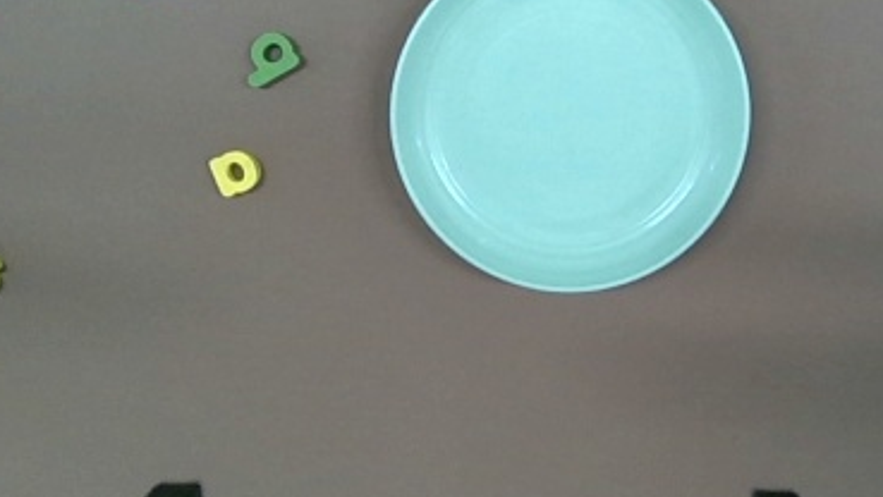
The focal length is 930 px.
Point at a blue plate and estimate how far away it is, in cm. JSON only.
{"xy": [570, 87], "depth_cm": 52.9}
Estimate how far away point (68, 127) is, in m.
0.540
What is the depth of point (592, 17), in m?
0.521
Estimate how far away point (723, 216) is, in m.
0.548
